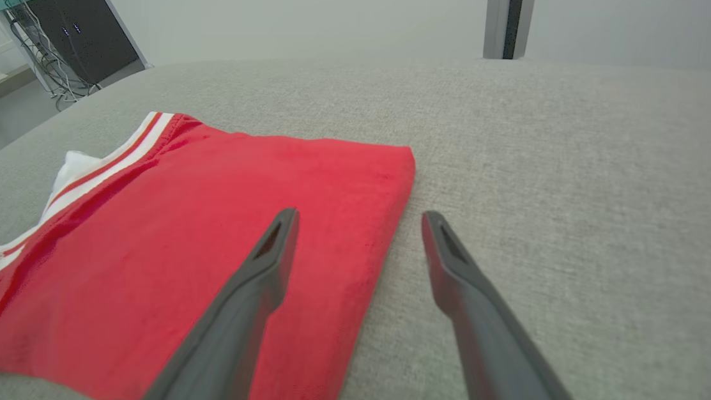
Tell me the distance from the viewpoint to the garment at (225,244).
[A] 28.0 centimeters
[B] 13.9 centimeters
B
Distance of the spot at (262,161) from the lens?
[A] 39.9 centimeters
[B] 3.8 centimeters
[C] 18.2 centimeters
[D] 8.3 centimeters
C
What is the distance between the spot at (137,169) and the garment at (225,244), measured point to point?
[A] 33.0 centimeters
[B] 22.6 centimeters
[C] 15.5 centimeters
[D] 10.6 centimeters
D
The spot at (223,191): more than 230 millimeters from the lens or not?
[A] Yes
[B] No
B
